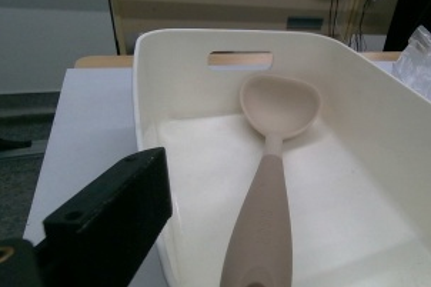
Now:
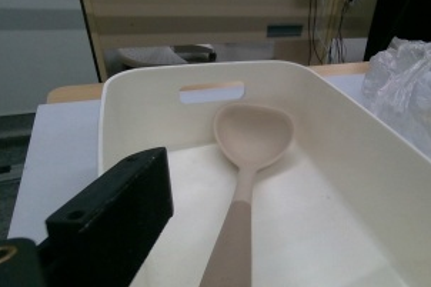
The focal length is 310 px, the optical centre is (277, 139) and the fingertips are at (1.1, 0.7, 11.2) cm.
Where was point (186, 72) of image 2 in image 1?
[215, 36]
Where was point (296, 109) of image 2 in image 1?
[323, 83]
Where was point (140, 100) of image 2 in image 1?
[170, 62]
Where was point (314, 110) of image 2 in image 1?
[342, 84]
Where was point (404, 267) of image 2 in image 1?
out of view
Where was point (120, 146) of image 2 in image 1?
[150, 104]
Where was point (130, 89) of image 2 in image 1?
[162, 48]
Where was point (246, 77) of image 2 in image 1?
[274, 47]
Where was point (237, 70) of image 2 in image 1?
[266, 39]
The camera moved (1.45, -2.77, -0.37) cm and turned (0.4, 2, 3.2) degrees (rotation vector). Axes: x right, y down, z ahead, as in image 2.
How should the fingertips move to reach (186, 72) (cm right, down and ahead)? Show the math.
In image 1: (215, 36)
Lens distortion: small
With the camera's turn undone = (215, 36) rotated by (-0.4, -2, -3.2) degrees = (198, 42)
Parallax in y = 42 − 72 = -30 px
Pixels from centre = 42 − 139 = -97 px
Depth = (focal length × move down − pixels from centre × move ahead) / parallax = (310 × (-2.77) − (-97) × (-0.37)) / (-30) = (-858.7 − 35.89) / (-30) = -894.59 / (-30) = 29.8 cm
Right of the camera = (x − centre x) × depth / focal length = (186 − 277) × 29.8 / 310 = -8.7 cm
Down from the camera = (y − centre y) × depth / focal length = (72 − 139) × 29.8 / 310 = -6.4 cm
Offset = (right, down, depth) − fingertips = (-8.7, -6.4, 29.8) − (1.1, 0.7, 11.2) = (-9.8, -7.1, 18.6) cm
Would closing now pinch that exact spot? no
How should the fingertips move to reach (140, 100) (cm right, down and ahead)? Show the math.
In image 1: (170, 62)
Lens distortion: small
With the camera's turn undone = (170, 62) rotated by (-0.4, -2, -3.2) degrees = (154, 70)
Parallax in y = 70 − 100 = -30 px
Pixels from centre = 70 − 139 = -69 px
Depth = (focal length × move down − pixels from centre × move ahead) / parallax = (310 × (-2.77) − (-69) × (-0.37)) / (-30) = (-858.7 − 25.53) / (-30) = -884.23 / (-30) = 29.5 cm
Right of the camera = (x − centre x) × depth / focal length = (140 − 277) × 29.5 / 310 = -13.0 cm
Down from the camera = (y − centre y) × depth / focal length = (100 − 139) × 29.5 / 310 = -3.7 cm
Offset = (right, down, depth) − fingertips = (-13.0, -3.7, 29.5) − (1.1, 0.7, 11.2) = (-14.1, -4.4, 18.3) cm
Would closing now pinch that exact spot? no
